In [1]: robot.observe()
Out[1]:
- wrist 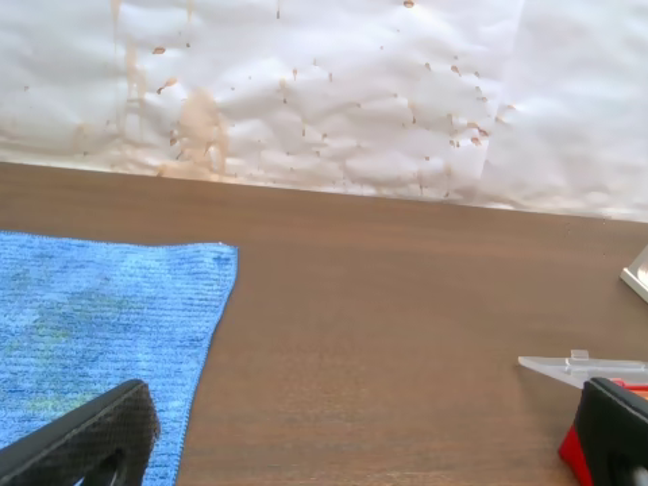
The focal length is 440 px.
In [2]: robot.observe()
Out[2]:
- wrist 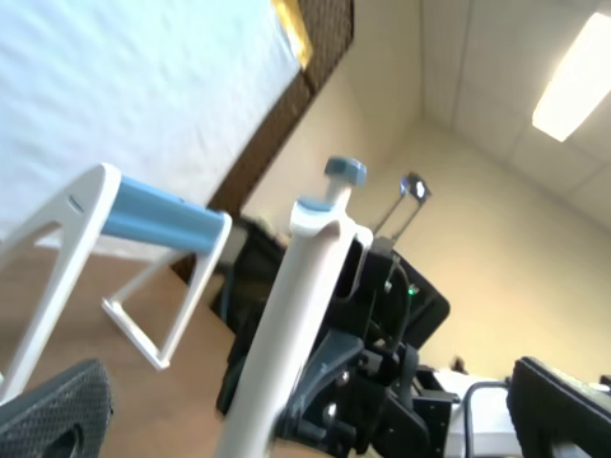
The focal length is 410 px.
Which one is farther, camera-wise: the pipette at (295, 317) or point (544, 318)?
Point (544, 318).

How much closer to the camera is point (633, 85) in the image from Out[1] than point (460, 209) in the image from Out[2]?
3783mm.

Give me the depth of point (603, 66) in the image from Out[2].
Approx. 2517mm.

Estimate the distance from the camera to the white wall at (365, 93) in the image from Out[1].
Approx. 566mm.

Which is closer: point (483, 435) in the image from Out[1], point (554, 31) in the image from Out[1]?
Point (483, 435) in the image from Out[1].

